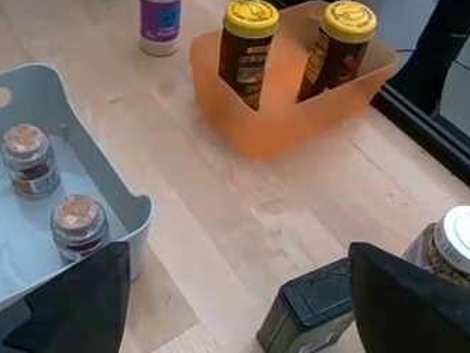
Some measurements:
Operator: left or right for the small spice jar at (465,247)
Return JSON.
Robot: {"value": "right"}
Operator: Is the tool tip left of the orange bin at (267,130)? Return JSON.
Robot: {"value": true}
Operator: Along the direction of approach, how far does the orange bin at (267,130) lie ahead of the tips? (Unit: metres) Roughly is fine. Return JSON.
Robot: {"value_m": 0.30}
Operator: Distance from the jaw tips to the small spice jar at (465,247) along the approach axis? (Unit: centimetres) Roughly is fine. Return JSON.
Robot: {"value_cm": 15}
